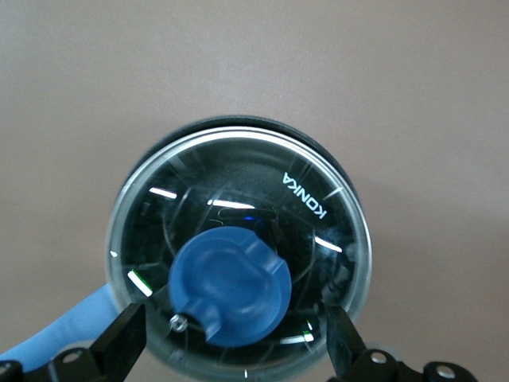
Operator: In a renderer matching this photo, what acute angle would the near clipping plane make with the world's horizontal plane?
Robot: 7°
